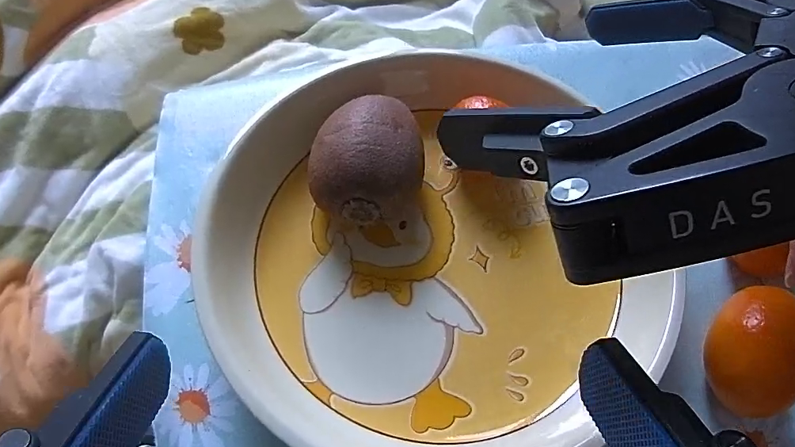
> If the picture were mirrored top-to-bottom, would the small orange seen at (760, 341) then sit nearer the bottom edge than the brown kiwi seen at (364, 170)?
No.
> In a frame centered on the brown kiwi seen at (364, 170) with image x pointing right, is the x coordinate of the small orange seen at (760, 341) negative or positive?
Positive.
> Once the picture is given a quarter turn to the left, is the brown kiwi seen at (364, 170) positioned lower or higher than the small orange seen at (760, 341)?
Lower.
